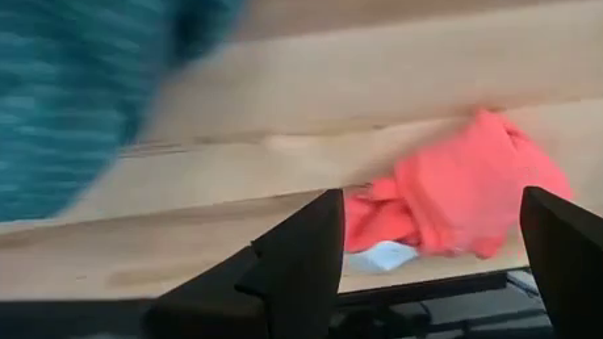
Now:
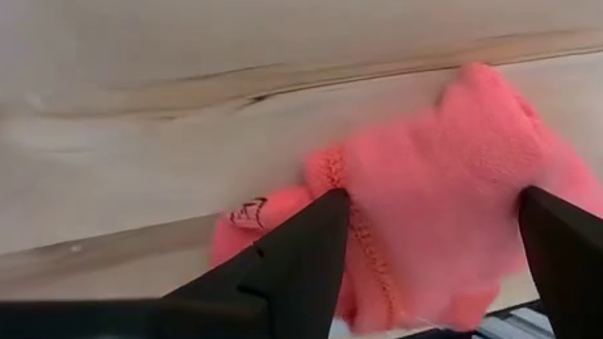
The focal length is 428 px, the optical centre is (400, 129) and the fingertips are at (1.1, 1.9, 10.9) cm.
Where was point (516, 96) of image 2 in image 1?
[510, 129]
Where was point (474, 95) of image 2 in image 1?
[481, 129]
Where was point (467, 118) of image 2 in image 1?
[478, 143]
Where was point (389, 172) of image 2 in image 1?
[437, 172]
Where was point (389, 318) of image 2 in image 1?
[439, 247]
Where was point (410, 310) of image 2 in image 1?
[451, 244]
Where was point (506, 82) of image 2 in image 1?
[503, 121]
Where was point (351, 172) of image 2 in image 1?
[417, 170]
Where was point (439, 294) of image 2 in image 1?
[467, 237]
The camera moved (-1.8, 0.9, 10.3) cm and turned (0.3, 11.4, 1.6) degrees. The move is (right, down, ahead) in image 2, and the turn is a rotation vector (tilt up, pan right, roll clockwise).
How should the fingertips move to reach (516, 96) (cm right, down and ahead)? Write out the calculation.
In image 1: (510, 129)
Lens distortion: small
Without the rotation = (510, 129) rotated by (-0.3, -11.4, -1.6) degrees = (423, 129)
Shift in x = 423 - 516 = -93 px
Pixels from centre = 423 - 400 = 23 px
Depth = (focal length · move right - pixels from centre · move ahead) / shift = (428 · (-1.8) - 23 · 10.3) / (-93) = (-770.4 - 236.9) / (-93) = -1007.3 / (-93) = 10.8 cm
Right of the camera = (x - centre x) · depth / focal length = (516 - 400) · 10.8 / 428 = 2.9 cm
Down from the camera = (y - centre y) · depth / focal length = (96 - 129) · 10.8 / 428 = -0.8 cm
From the fingertips = (right, down, depth) - fingertips = (2.9, -0.8, 10.8) - (1.1, 1.9, 10.9) = (1.8, -2.7, -0.1) cm
Between the fingers? no
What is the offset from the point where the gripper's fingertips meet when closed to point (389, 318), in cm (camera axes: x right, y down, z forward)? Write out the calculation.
In image 1: (439, 247)
Lens distortion: small
Without the rotation = (439, 247) rotated by (-0.3, -11.4, -1.6) degrees = (357, 250)
Shift in y = 250 - 318 = -68 px
Pixels from centre = 250 - 129 = 121 px
Depth = (focal length · move down - pixels from centre · move ahead) / shift = (428 · 0.9 - 121 · 10.3) / (-68) = (385.2 - 1246.3) / (-68) = -861.1 / (-68) = 12.7 cm
Right of the camera = (x - centre x) · depth / focal length = (389 - 400) · 12.7 / 428 = -0.3 cm
Down from the camera = (y - centre y) · depth / focal length = (318 - 129) · 12.7 / 428 = 5.6 cm
From the fingertips = (right, down, depth) - fingertips = (-0.3, 5.6, 12.7) - (1.1, 1.9, 10.9) = (-1.4, 3.7, 1.8) cm
Between the fingers? no
